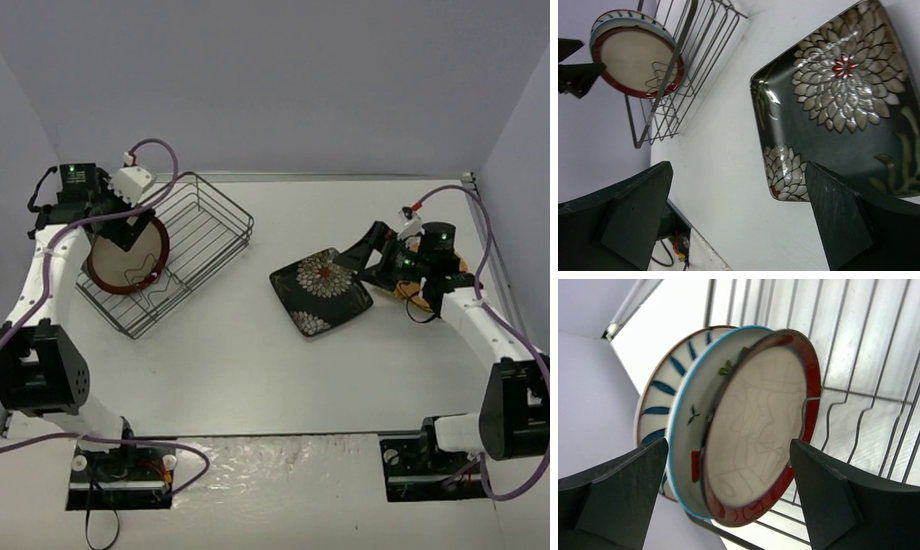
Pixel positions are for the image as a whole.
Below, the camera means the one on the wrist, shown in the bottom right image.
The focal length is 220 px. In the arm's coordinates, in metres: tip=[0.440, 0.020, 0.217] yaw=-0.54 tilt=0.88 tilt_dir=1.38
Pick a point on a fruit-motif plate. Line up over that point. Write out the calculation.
Fruit-motif plate: at (691, 432)
Going straight down, the gripper lands at: (762, 429)
Offset right in the image ~ -0.045 m
Offset up in the image ~ 0.002 m
Image right, in the arm's axes = (cos(yaw), sin(yaw)) = (cos(-0.54), sin(-0.54)) = (0.858, -0.514)
Image up, in the arm's axes = (-sin(yaw), cos(yaw)) = (0.514, 0.858)
Move = offset right * image right + offset up * image up = -0.045 * (0.858, -0.514) + 0.002 * (0.514, 0.858) = (-0.038, 0.025) m
Goal = tip + move = (0.440, 0.020) + (-0.038, 0.025) = (0.402, 0.045) m
Distance to move = sqrt((-0.038)**2 + 0.025**2) = 0.045 m
Lined up to begin with (within 0.02 m)? 0.045 >= 0.02, so no
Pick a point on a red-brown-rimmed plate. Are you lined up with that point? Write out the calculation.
Red-brown-rimmed plate: at (755, 432)
Going straight down, the gripper lands at: (762, 429)
Offset right in the image ~ -0.004 m
Offset up in the image ~ -0.003 m
Image right, in the arm's axes = (cos(yaw), sin(yaw)) = (cos(-0.54), sin(-0.54)) = (0.858, -0.514)
Image up, in the arm's axes = (-sin(yaw), cos(yaw)) = (0.514, 0.858)
Move = offset right * image right + offset up * image up = -0.004 * (0.858, -0.514) + (-0.003) * (0.514, 0.858) = (-0.005, -0.001) m
Goal = tip + move = (0.440, 0.020) + (-0.005, -0.001) = (0.435, 0.019) m
Distance to move = sqrt((-0.005)**2 + (-0.001)**2) = 0.005 m
Lined up (within 0.02 m)? 0.005 < 0.02, so yes
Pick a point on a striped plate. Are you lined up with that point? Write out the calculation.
Striped plate: at (657, 400)
Going straight down, the gripper lands at: (762, 429)
Offset right in the image ~ -0.075 m
Offset up in the image ~ 0.028 m
Image right, in the arm's axes = (cos(yaw), sin(yaw)) = (cos(-0.54), sin(-0.54)) = (0.858, -0.514)
Image up, in the arm's axes = (-sin(yaw), cos(yaw)) = (0.514, 0.858)
Move = offset right * image right + offset up * image up = -0.075 * (0.858, -0.514) + 0.028 * (0.514, 0.858) = (-0.050, 0.063) m
Goal = tip + move = (0.440, 0.020) + (-0.050, 0.063) = (0.390, 0.083) m
Distance to move = sqrt((-0.050)**2 + 0.063**2) = 0.080 m
Lined up (within 0.02 m)? 0.080 >= 0.02, so no
